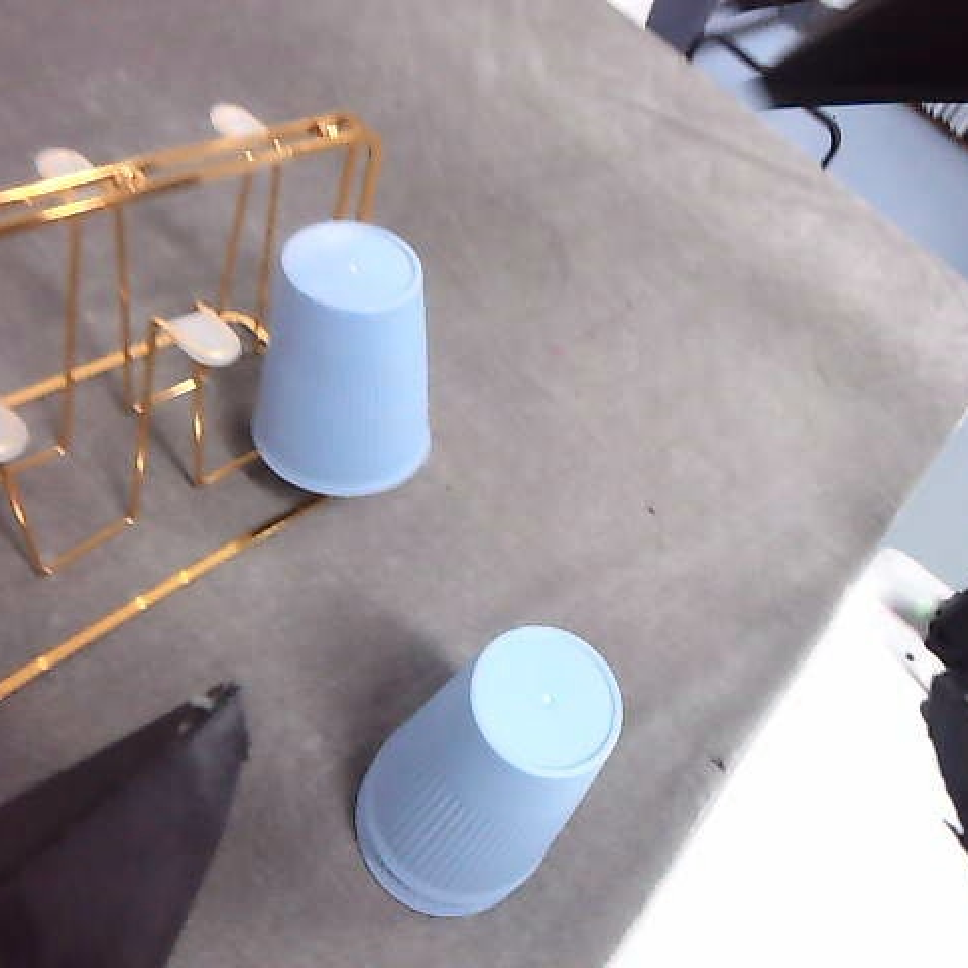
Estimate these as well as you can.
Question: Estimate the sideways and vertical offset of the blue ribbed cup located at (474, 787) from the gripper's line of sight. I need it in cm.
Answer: left by 4.1; down by 13.9

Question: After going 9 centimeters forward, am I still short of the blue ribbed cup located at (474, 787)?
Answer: yes

